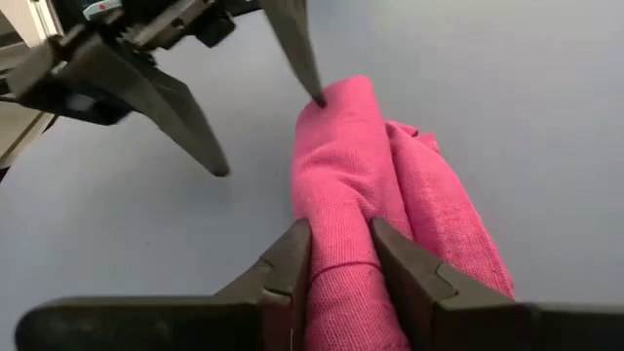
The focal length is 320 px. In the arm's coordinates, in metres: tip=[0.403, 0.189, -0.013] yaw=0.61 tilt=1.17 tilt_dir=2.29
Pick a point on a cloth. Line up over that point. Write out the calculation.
Cloth: pixel (371, 170)
Where the gripper would land: (343, 230)
Gap right in the image ≈ 0.013 m
Gap up in the image ≈ 0.014 m
Image right, in the arm's axes = (cos(yaw), sin(yaw)) = (cos(0.61), sin(0.61)) = (0.820, 0.573)
Image up, in the arm's axes = (-sin(yaw), cos(yaw)) = (-0.573, 0.820)
Move = gap right * image right + gap up * image up = 0.013 * (0.820, 0.573) + 0.014 * (-0.573, 0.820) = (0.003, 0.019) m
Target = tip + move = (0.403, 0.189) + (0.003, 0.019) = (0.406, 0.208) m
Distance to move = sqrt(0.003^2 + 0.019^2) = 0.019 m
Lined up already (within 0.02 m)? 0.019 < 0.02, so yes
